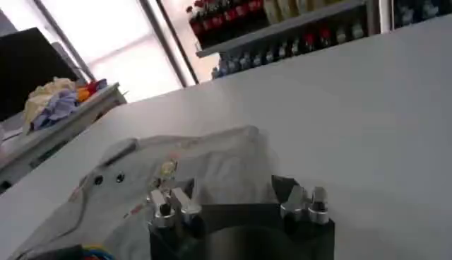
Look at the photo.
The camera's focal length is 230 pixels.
[INFO] the cloth at (60, 107) actual length: 26 cm
